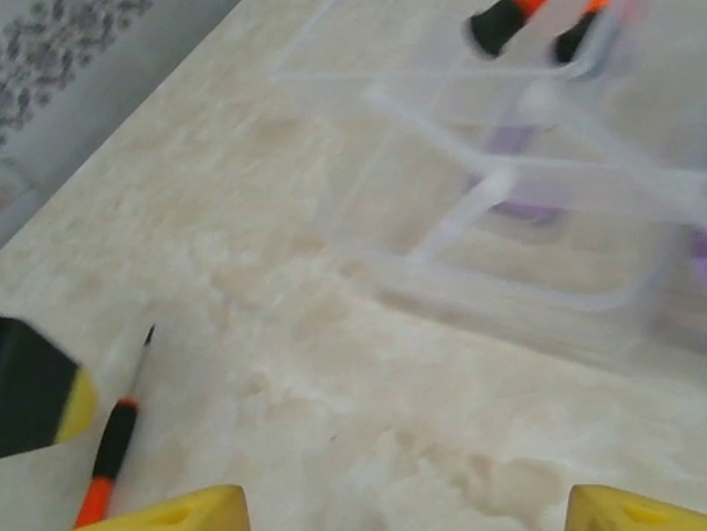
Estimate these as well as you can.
the spot at <620, 133> z distance from camera	30 cm
measured depth of the spot at <544, 338>	25 cm
the spot at <149, 395> depth value	34 cm
nearest pick (the spot at <56, 217>, the spot at <578, 261>)	the spot at <578, 261>
direct distance the spot at <448, 122>–the spot at <56, 217>	45 cm
